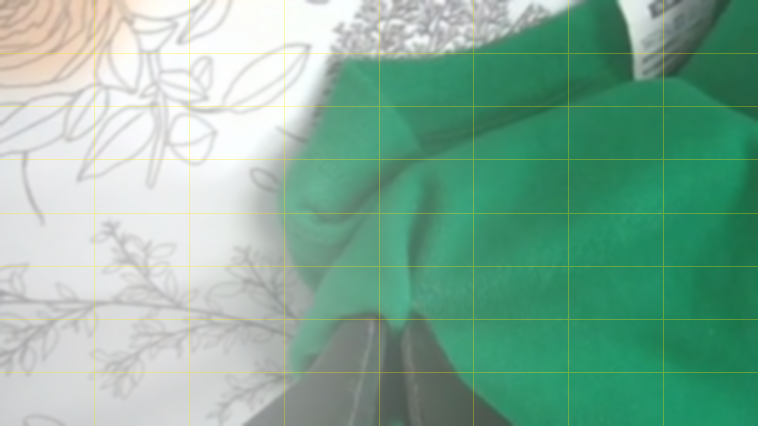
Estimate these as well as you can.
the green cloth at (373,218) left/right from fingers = left: 0.3 cm
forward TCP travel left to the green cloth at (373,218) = 1.9 cm
